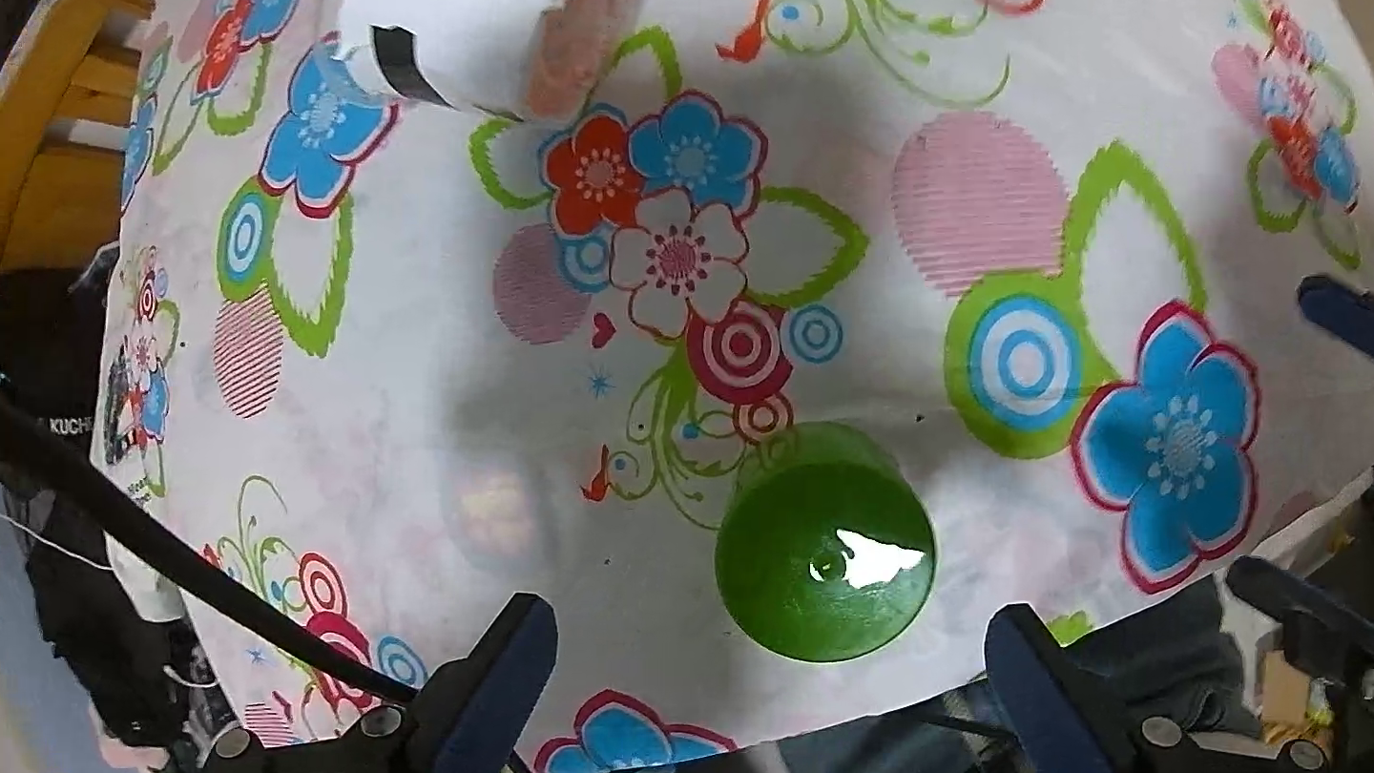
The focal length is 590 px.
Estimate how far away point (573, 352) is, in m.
0.170
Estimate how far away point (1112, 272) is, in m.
0.156
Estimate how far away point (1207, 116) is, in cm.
14.4
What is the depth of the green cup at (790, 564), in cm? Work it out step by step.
Physical span ≈ 4.9 cm
Edge pixels: (725, 606), (910, 488)
Span in the image = √((910 - 725)² + (606 - 488)²) = 219 px
Depth = focal length × physical span / span in the image = 590 × 4.9 / 219 = 13.2 cm
